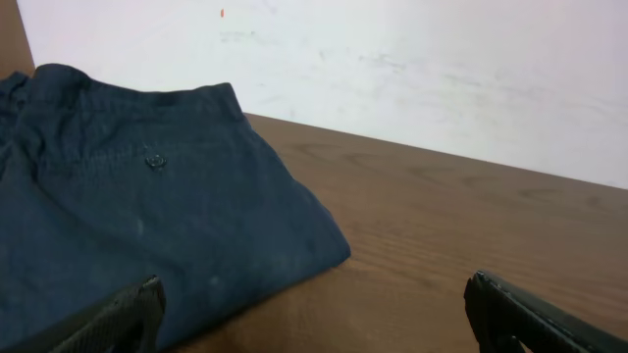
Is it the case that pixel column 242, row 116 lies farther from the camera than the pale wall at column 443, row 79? Nope
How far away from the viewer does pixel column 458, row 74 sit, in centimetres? About 54.3 centimetres
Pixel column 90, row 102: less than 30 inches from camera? Yep
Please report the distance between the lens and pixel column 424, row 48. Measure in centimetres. About 52.8 centimetres
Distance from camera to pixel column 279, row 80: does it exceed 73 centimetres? Nope
